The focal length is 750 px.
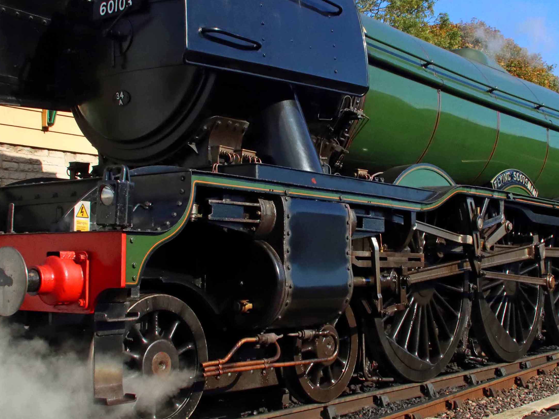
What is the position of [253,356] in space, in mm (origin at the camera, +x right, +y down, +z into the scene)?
(-157, 908, 4719)

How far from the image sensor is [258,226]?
4202 millimetres

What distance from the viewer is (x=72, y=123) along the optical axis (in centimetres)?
927

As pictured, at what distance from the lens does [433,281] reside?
6186 millimetres

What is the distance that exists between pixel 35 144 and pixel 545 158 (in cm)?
573

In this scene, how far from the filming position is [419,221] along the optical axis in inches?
228

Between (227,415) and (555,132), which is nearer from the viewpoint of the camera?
(227,415)

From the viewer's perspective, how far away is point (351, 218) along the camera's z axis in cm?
480

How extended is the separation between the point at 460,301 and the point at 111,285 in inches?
148

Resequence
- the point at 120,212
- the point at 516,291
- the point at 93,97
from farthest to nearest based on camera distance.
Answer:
the point at 516,291 > the point at 93,97 > the point at 120,212

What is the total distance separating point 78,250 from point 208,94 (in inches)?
49.0

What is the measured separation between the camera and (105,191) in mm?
3841

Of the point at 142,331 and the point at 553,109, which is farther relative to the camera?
the point at 553,109

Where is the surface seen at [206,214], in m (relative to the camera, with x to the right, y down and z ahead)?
(-0.39, 0.03, 4.02)

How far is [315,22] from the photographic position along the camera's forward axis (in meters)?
4.88

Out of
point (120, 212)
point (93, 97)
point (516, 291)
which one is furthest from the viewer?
point (516, 291)

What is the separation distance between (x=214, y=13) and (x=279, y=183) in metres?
1.02

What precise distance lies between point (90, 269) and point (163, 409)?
3.67ft

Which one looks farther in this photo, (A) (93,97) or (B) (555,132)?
(B) (555,132)

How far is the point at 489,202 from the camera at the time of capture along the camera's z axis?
6.55 m

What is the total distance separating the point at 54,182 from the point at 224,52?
1305 millimetres

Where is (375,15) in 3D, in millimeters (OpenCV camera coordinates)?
(2507, -5046, 19398)

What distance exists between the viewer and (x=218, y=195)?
4069mm
